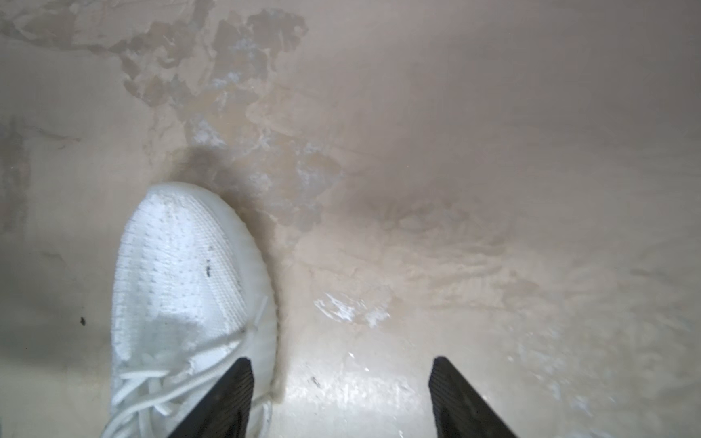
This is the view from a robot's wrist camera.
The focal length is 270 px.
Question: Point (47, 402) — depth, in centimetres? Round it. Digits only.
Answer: 19

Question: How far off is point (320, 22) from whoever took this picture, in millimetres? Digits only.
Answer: 165

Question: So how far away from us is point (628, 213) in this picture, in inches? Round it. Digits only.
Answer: 6

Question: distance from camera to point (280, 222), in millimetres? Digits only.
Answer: 171

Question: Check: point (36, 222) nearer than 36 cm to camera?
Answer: yep

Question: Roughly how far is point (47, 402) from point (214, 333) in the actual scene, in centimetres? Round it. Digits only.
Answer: 17

